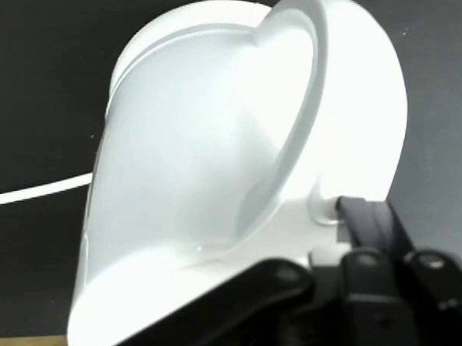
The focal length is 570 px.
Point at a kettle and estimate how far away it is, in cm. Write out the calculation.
Pixel: (256, 113)
Edge pixels: (87, 204), (399, 65)
Apparent size = √((399 - 87)² + (204 - 65)²) = 342 px
Physical size ≈ 13.2 cm
Depth = focal length × physical size / apparent size = 570 × 13.2 / 342 = 22.0 cm
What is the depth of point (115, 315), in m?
0.195
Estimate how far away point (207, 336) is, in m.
0.100
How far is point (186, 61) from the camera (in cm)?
26.9
